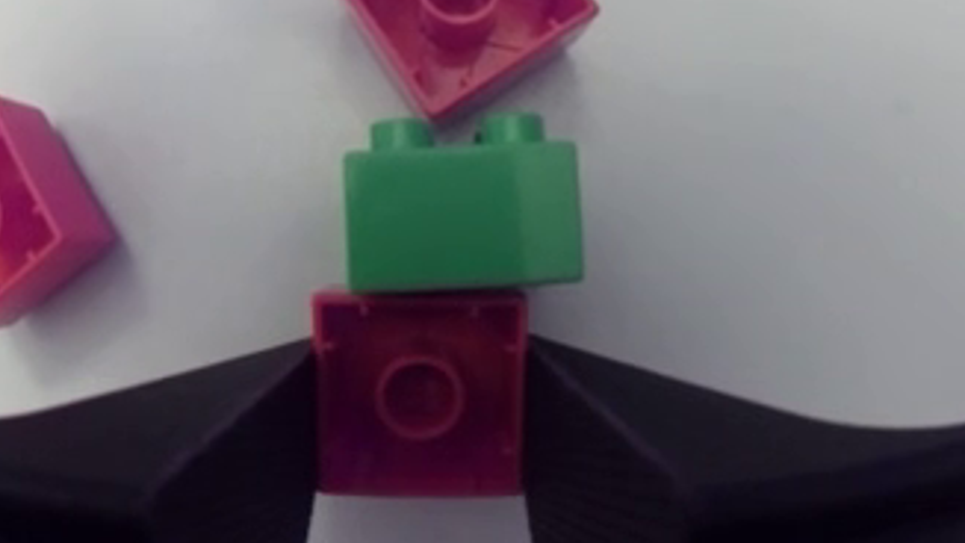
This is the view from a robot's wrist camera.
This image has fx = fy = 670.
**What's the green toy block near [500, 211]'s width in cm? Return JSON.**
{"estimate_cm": 1.9}

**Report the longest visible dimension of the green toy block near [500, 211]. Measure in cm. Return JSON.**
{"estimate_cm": 3.1}

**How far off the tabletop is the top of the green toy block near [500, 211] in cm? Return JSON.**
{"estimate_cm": 3.1}

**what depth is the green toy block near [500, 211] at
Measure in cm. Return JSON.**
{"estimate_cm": 8.8}

